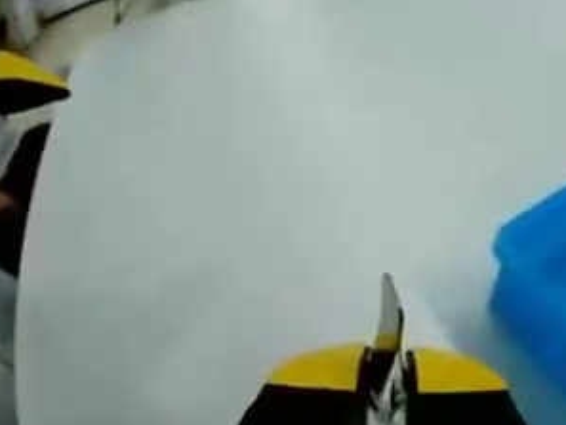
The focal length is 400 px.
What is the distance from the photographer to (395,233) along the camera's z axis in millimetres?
234

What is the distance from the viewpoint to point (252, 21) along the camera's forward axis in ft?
1.598

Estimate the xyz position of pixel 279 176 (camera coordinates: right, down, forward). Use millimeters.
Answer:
(-3, -25, 283)

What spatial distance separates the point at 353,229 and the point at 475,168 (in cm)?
9.8

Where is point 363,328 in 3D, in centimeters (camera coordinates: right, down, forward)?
(3.8, 6.1, 19.9)

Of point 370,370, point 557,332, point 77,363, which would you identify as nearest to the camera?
point 370,370

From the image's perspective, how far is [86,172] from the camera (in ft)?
1.077

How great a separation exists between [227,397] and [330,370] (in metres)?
0.119

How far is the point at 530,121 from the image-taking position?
27.5 centimetres

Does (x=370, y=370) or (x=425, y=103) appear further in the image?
(x=425, y=103)

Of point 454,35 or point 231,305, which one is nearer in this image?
point 231,305

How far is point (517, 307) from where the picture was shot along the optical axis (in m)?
0.162

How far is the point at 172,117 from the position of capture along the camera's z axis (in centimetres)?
36.0

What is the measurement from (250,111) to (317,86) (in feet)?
0.218

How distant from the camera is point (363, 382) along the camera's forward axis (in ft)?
0.276

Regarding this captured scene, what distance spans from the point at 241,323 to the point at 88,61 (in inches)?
18.57

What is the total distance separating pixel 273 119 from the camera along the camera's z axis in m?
0.331

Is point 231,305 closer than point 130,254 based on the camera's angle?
Yes

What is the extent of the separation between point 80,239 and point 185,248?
9.3 centimetres

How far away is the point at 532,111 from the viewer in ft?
0.926

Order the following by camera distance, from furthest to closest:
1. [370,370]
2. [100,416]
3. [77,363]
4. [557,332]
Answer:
1. [77,363]
2. [100,416]
3. [557,332]
4. [370,370]

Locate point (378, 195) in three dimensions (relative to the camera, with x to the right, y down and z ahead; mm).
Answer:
(62, -11, 256)

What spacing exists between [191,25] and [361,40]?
26.0 centimetres
